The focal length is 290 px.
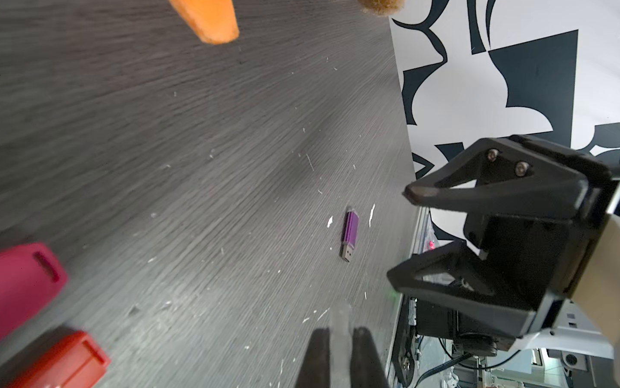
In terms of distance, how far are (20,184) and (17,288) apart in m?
0.028

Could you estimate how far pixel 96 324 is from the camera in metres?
0.109

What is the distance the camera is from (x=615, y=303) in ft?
0.408

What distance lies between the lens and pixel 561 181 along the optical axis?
0.125m

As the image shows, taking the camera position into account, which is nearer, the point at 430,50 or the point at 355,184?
the point at 355,184

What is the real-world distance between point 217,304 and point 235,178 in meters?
0.062

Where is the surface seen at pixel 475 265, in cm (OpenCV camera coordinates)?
(10.8, 4.3, 18.0)

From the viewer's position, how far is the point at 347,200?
299mm

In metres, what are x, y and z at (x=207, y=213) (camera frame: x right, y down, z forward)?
(-0.050, 0.009, 0.151)

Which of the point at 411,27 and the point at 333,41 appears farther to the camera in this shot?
the point at 411,27

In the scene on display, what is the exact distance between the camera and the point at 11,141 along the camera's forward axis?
9.3 centimetres

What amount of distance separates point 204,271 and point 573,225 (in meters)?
0.184

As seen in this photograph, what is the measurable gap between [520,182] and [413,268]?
0.244ft

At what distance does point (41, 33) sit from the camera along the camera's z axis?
0.099 m

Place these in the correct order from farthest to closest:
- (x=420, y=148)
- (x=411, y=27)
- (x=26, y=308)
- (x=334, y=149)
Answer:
(x=420, y=148) > (x=411, y=27) > (x=334, y=149) > (x=26, y=308)

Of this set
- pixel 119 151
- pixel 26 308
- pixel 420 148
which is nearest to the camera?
pixel 26 308

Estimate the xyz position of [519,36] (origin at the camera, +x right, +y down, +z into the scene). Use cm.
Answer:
(37.1, -26.0, 46.8)

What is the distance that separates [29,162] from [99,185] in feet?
0.063

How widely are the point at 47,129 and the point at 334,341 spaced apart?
0.367ft

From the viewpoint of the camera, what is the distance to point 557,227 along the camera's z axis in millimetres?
138

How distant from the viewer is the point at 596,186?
0.432 feet

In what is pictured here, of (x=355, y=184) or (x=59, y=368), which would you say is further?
(x=355, y=184)

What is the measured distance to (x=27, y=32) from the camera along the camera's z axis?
0.096m
